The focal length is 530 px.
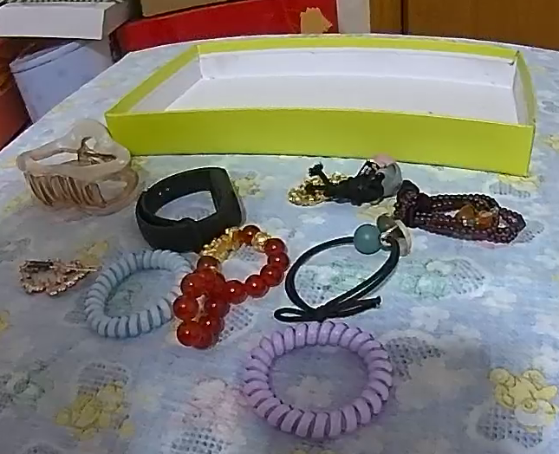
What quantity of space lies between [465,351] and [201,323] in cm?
10.5

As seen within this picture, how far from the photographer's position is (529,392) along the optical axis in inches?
6.72

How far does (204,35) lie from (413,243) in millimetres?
807

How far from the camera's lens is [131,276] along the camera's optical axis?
0.846ft

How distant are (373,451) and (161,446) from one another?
75mm

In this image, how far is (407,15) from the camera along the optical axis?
41.55 inches

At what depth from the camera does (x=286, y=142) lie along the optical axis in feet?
1.081

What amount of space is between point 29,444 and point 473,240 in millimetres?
217

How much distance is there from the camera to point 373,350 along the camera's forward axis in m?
0.190

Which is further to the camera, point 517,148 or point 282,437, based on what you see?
point 517,148

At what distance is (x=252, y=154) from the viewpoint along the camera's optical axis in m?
0.343

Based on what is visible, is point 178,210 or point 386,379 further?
point 178,210

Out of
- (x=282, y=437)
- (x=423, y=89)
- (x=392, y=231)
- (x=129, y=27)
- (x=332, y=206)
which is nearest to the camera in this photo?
(x=282, y=437)

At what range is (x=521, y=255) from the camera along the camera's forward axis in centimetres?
23.2

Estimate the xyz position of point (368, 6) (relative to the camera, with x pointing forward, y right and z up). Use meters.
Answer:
(1.077, 0.175, 0.486)

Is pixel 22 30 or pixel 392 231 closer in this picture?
pixel 392 231

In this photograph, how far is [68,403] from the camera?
7.74 inches

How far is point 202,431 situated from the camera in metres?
0.177

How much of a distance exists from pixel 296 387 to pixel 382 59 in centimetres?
32.0

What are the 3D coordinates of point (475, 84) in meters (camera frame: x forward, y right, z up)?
(0.405, 0.153, 0.122)

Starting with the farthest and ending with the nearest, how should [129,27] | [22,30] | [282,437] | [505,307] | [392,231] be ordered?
[129,27]
[22,30]
[392,231]
[505,307]
[282,437]

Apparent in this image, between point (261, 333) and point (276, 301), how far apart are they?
1.9 centimetres

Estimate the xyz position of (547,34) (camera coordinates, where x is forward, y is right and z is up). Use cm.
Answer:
(106.0, 58.1, 47.6)
